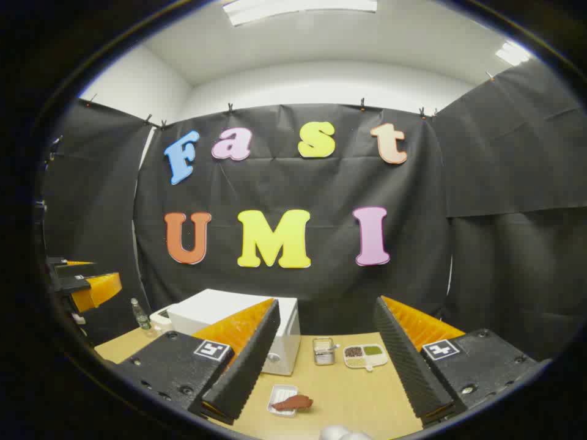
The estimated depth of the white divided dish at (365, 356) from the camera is fifty-four centimetres.
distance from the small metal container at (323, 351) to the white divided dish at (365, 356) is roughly seventeen centimetres
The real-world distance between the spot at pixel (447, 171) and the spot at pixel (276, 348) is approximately one hundred fourteen centimetres.
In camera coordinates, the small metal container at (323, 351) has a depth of fifty-eight centimetres.
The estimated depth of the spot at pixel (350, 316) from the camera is eighty-five centimetres.
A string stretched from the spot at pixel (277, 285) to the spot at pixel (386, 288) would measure fifty-four centimetres.
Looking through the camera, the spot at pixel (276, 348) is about forty-four centimetres away.
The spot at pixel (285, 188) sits ninety-seven centimetres from the camera.
